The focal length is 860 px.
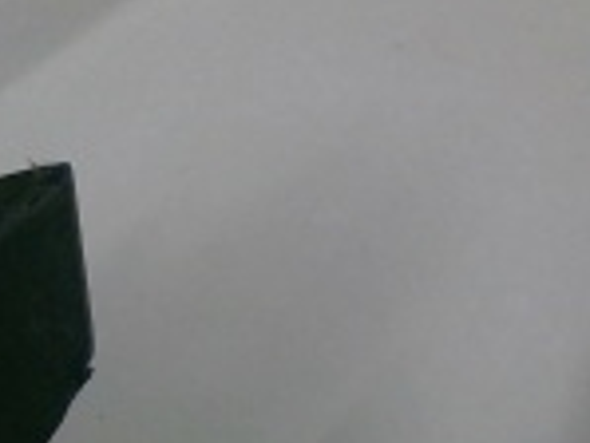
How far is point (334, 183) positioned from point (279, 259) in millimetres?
21

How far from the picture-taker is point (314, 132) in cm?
18.4

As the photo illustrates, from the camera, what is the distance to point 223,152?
18.0cm

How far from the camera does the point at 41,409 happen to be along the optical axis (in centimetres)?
8.6

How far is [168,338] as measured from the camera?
0.509 feet

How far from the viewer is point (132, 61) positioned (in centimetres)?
19.5

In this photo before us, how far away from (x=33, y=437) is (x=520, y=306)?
9.8cm

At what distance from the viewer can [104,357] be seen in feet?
0.503

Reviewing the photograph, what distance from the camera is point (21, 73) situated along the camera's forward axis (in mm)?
193

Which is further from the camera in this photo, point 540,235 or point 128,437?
point 540,235

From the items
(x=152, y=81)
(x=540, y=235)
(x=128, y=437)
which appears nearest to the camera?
(x=128, y=437)

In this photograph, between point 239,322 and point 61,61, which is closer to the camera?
point 239,322

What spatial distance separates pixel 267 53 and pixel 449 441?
0.098 meters

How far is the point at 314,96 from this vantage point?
190 millimetres

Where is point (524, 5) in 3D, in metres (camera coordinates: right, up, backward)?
(0.058, 0.055, -0.210)

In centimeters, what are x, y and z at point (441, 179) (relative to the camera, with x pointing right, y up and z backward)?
(3.0, 0.9, -17.6)

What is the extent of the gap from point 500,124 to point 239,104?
0.187 feet

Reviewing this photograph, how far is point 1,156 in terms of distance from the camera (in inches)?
7.06

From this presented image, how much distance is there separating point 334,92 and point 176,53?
0.037 m

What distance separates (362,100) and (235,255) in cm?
4.8

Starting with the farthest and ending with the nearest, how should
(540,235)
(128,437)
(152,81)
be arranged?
1. (152,81)
2. (540,235)
3. (128,437)

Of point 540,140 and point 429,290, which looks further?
point 540,140

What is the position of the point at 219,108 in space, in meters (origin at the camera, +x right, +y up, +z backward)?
(-0.016, 0.024, -0.187)
